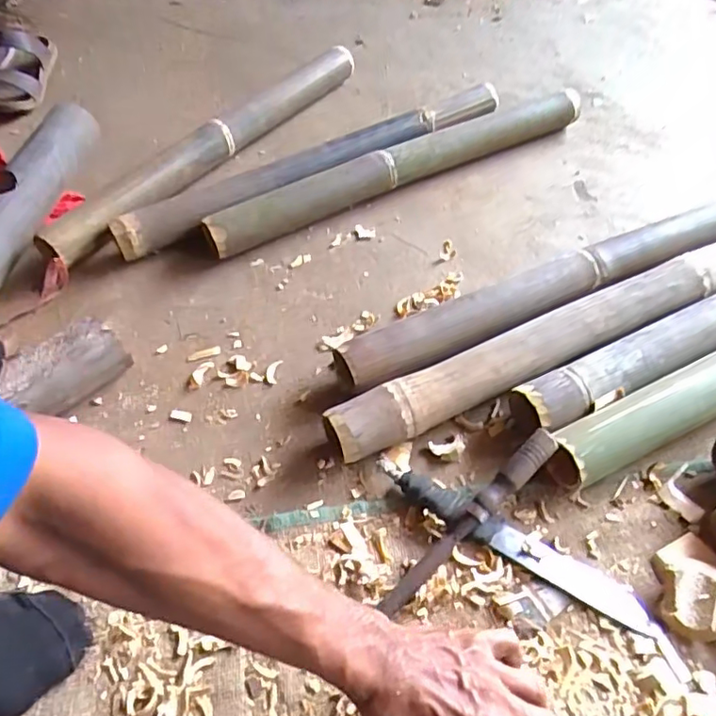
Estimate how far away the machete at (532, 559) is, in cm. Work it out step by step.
Opposite edges: (400, 478), (658, 628)
Real span ≈ 27.8 cm
Span in pixels = √((658 - 400)² + (628 - 478)²) = 298 px
Focal length ≈ 580 px
Depth = focal length · real span / span in pixels = 580 · 27.8 / 298 = 54.1 cm
